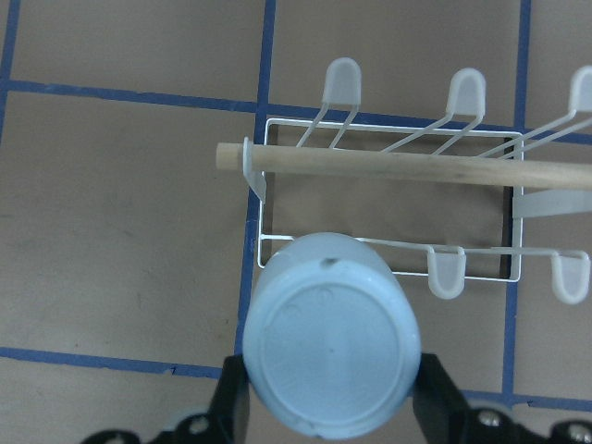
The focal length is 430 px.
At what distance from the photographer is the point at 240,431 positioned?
13.0 cm

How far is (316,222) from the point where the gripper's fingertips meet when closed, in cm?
23.1

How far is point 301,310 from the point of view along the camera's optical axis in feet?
0.45

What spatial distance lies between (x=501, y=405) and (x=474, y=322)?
7.6cm

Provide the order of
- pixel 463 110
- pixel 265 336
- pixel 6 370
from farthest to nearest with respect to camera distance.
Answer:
pixel 6 370
pixel 463 110
pixel 265 336

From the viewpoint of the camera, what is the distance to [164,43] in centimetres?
39.1

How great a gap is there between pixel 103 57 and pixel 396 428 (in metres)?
0.42

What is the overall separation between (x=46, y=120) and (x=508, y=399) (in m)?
0.48

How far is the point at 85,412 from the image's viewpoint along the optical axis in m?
0.38

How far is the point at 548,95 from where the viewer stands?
1.281ft

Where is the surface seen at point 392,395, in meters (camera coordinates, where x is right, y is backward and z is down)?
(0.031, -0.140, 0.057)

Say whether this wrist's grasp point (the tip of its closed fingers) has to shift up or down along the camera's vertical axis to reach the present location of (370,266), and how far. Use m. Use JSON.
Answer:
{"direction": "up", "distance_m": 0.043}

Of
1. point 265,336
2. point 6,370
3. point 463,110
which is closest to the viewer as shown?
point 265,336

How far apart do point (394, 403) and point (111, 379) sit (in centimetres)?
31.6

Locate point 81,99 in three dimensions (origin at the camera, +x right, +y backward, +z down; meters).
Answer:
(-0.195, -0.388, -0.111)

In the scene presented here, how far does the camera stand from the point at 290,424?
143 mm

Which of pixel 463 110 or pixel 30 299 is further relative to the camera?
pixel 30 299

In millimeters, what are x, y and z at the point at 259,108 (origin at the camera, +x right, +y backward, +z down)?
(-35, -388, -102)

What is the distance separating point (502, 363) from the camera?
0.38 meters

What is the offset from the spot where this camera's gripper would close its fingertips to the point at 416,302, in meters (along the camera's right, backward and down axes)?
(0.094, -0.222, 0.014)

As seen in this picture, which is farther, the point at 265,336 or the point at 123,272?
the point at 123,272

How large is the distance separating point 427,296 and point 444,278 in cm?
16.3

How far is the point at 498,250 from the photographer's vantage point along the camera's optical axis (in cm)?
37.3

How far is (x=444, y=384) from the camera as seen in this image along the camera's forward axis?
0.423ft

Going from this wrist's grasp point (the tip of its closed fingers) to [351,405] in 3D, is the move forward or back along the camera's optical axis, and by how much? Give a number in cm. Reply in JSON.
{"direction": "back", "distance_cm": 2.0}

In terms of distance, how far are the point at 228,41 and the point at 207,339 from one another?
26.8 cm

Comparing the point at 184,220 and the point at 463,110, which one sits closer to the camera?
the point at 463,110
